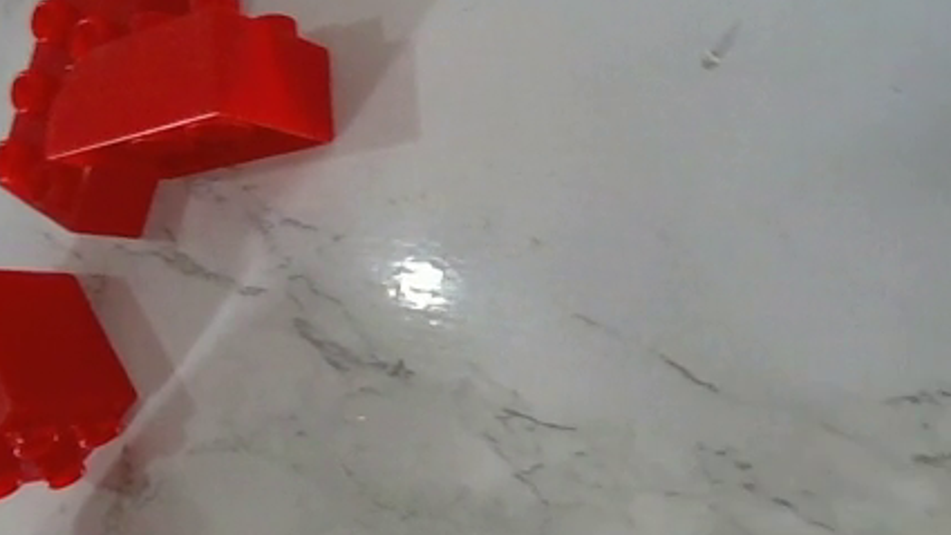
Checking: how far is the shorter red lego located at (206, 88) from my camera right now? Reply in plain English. The camera sees the shorter red lego located at (206, 88) at a depth of 0.149 m.
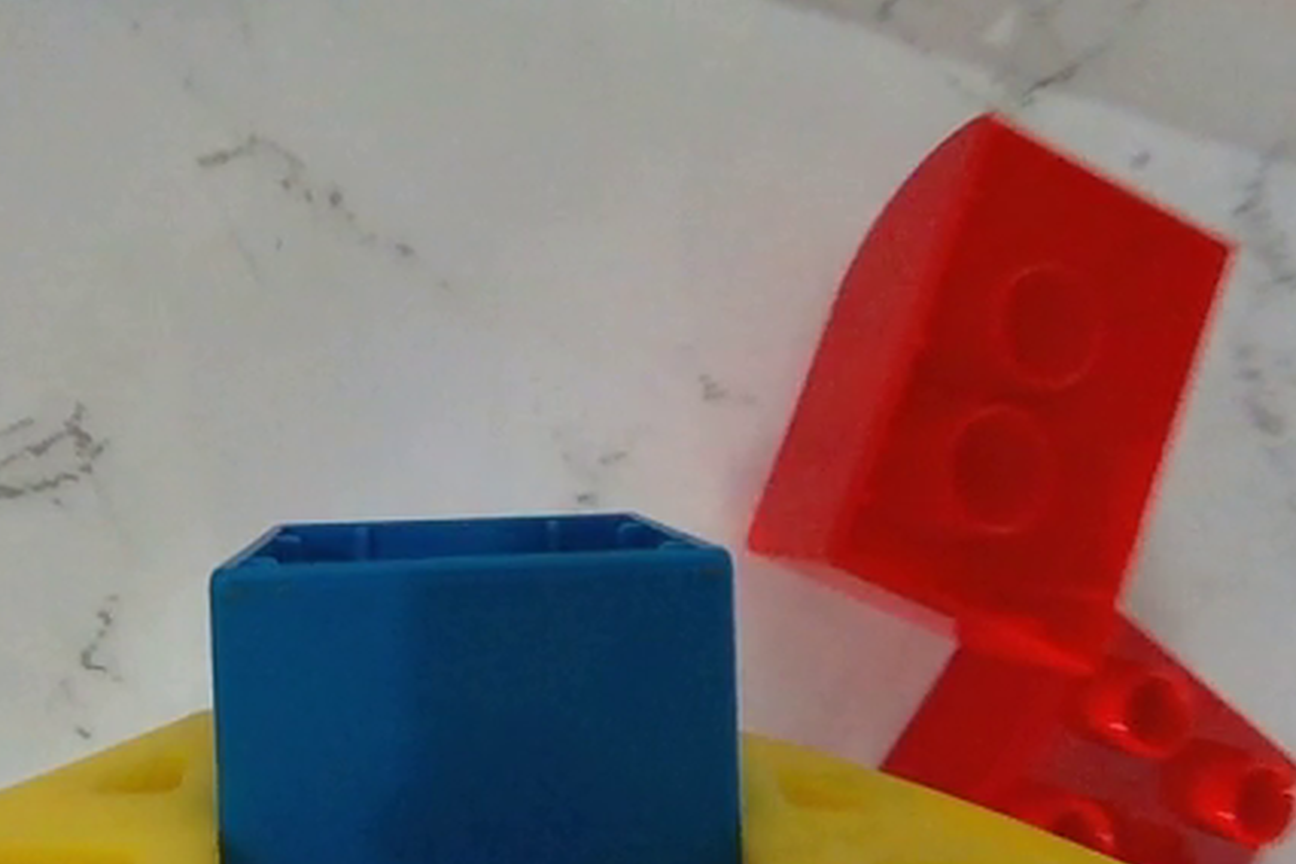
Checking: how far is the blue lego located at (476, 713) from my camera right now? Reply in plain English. The camera sees the blue lego located at (476, 713) at a depth of 0.073 m.
